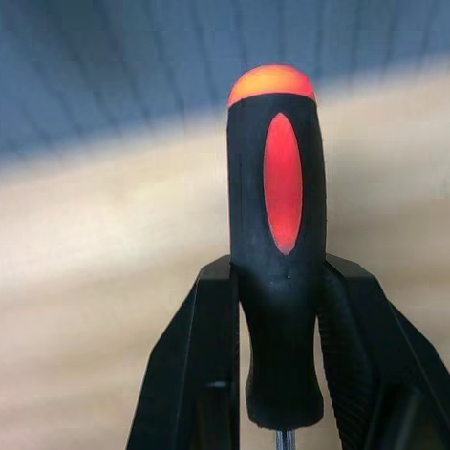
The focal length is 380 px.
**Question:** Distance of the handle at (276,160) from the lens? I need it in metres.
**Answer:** 0.084 m

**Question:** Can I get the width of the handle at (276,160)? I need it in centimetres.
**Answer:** 2.2 cm

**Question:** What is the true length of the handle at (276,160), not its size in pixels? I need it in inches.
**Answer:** 3.4 in

